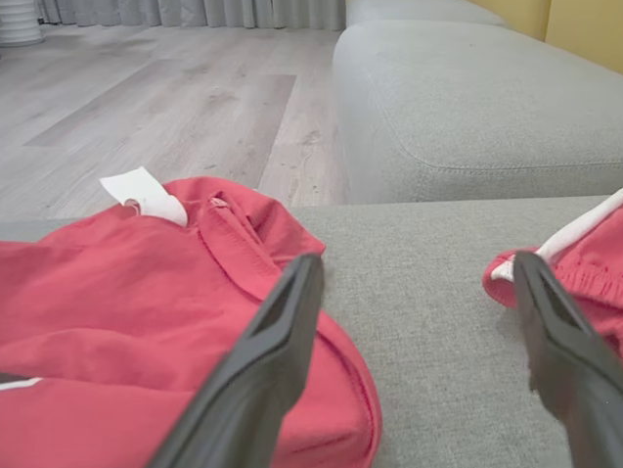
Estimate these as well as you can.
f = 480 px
Pick the nearer of pixel column 56, row 300 and pixel column 612, row 270. Use a full sentence. Answer: Of pixel column 56, row 300 and pixel column 612, row 270, the camera is closer to pixel column 612, row 270.
what is distance of the crumpled red jersey near column 82, row 345 to the camera
Use a full sentence. Answer: The distance between the lens and the crumpled red jersey near column 82, row 345 is 202 millimeters.
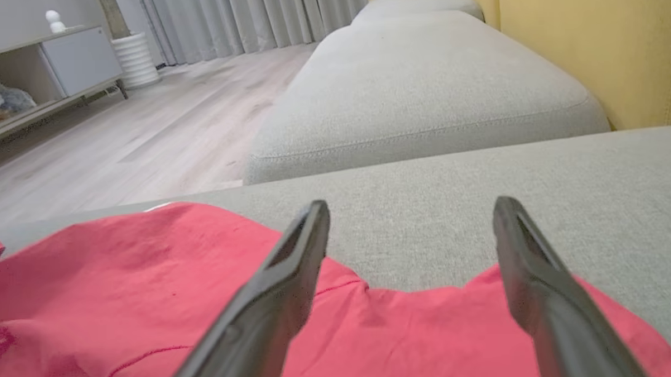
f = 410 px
Pick the nearer of pixel column 176, row 288 and pixel column 278, row 326. Use a full sentence. Answer: Of pixel column 176, row 288 and pixel column 278, row 326, the camera is closer to pixel column 278, row 326.
what is distance of pixel column 89, row 17 to the camera
Use a full sentence. Answer: The distance between the lens and pixel column 89, row 17 is 3200 millimeters.
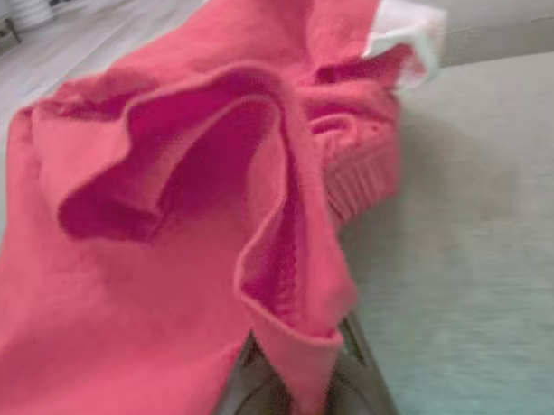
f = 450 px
Pick the nearer of pixel column 377, row 169 and pixel column 61, row 37. Use a full sentence. Answer: Of pixel column 377, row 169 and pixel column 61, row 37, the camera is closer to pixel column 377, row 169.
what is distance of pixel column 175, row 217 to the camera
Use a full sentence. Answer: The distance between the lens and pixel column 175, row 217 is 137 millimeters.
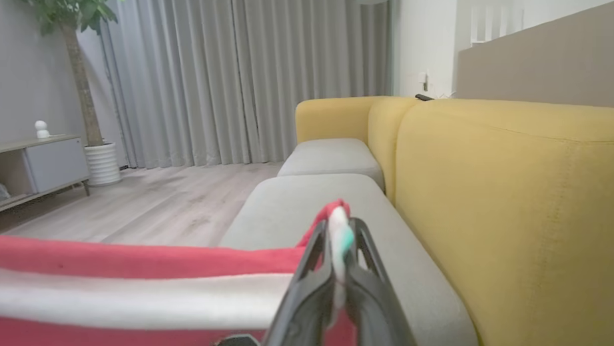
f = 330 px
Pick the nearer of pixel column 459, row 131 and the potted plant near column 71, row 37. Use a full sentence. Answer: Of pixel column 459, row 131 and the potted plant near column 71, row 37, the camera is closer to pixel column 459, row 131.
what is distance of pixel column 150, row 78 to the camera
Use a full sentence. Answer: The distance between the lens and pixel column 150, row 78 is 3654 millimeters.
